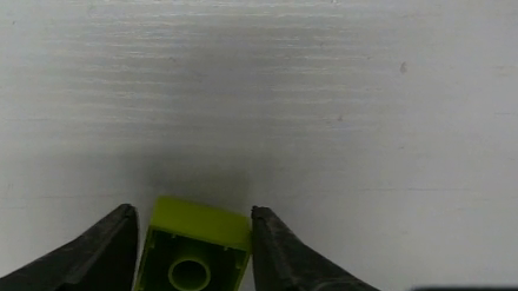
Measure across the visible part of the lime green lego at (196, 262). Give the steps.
Actual size ≈ 3.2 cm
Edges: (144, 249), (242, 274)
Apparent size = √((242 − 144)² + (274 − 249)²) = 101 px
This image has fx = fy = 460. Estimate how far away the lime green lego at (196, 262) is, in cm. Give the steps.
Distance from the camera = focal length × actual size / apparent size = 460 × 3.2 / 101 = 14.6 cm
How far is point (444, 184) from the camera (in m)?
0.154
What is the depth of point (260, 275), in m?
0.125
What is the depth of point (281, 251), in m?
0.102
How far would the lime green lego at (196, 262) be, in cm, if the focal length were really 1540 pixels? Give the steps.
Distance from the camera = focal length × actual size / apparent size = 1540 × 3.2 / 101 = 48.8 cm
